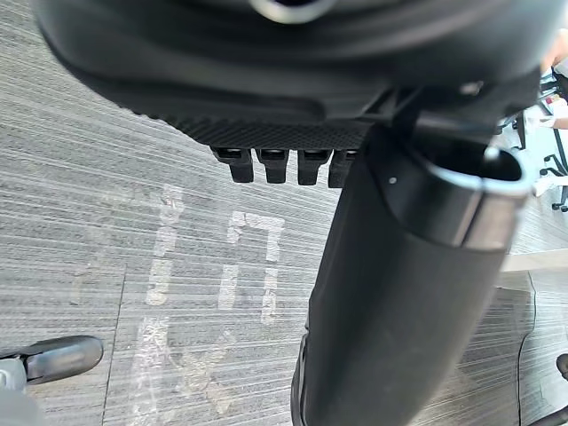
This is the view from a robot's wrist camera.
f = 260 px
Pixel (x=56, y=187) is how far from the camera? In millimeters, please.
492 millimetres
Estimate the camera's range to pixel (x=78, y=86). In millimeters, please.
542 millimetres
Compute the depth of pixel (x=284, y=397) in camera coordinates. In millimeters, please.
686 millimetres
What's the additional depth of pixel (x=493, y=384) compared with pixel (x=54, y=180)? In millimeters, please.
744 millimetres
How far into the scene is pixel (x=305, y=343), counting from the camera? In millimeters, please.
78 millimetres
How far away does pixel (x=161, y=144) sit from the point where this was shot? In millimeters, please.
618 millimetres
Pixel (x=284, y=397) to pixel (x=305, y=343), how far? In millimeters, please.
732 millimetres
How far from pixel (x=56, y=187) is pixel (x=161, y=144)? In millimeters, please.
219 millimetres
